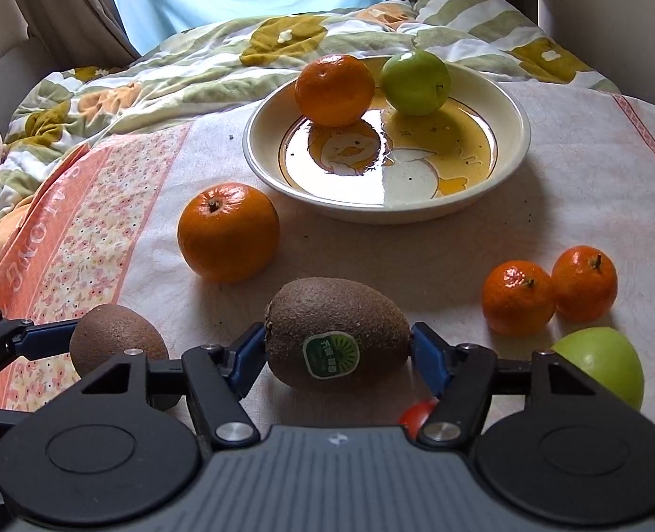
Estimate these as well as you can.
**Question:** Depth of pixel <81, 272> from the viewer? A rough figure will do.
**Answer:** around 0.23 m

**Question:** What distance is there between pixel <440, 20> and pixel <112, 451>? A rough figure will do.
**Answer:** around 1.17 m

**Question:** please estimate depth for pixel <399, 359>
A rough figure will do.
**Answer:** around 0.13 m

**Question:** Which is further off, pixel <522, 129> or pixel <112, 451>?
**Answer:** pixel <522, 129>

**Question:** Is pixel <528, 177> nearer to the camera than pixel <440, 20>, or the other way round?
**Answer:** pixel <528, 177>

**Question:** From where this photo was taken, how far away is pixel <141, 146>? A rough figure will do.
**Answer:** around 0.32 m

